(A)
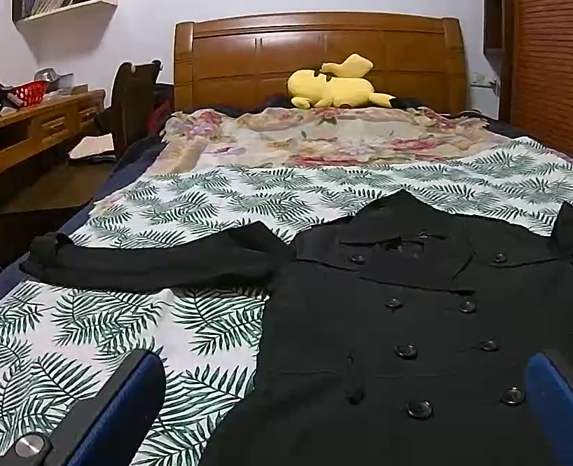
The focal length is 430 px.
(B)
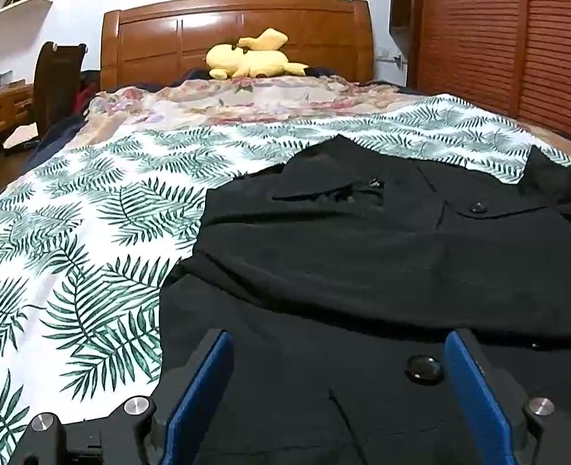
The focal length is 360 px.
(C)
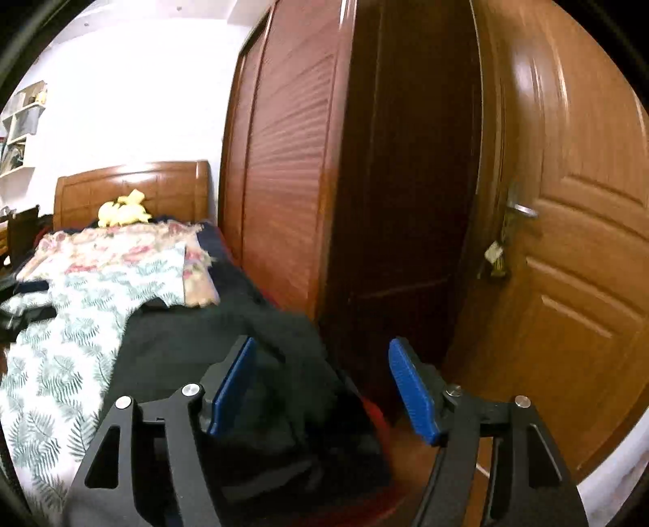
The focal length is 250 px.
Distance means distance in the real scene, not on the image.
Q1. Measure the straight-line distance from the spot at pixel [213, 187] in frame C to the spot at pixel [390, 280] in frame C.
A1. 182.9 cm

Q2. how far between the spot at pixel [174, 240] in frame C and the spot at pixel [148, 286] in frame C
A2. 65.9 cm

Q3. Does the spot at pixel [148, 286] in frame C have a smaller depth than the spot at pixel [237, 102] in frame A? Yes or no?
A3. yes

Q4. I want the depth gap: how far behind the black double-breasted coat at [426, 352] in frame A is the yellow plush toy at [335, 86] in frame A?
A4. 139.4 cm

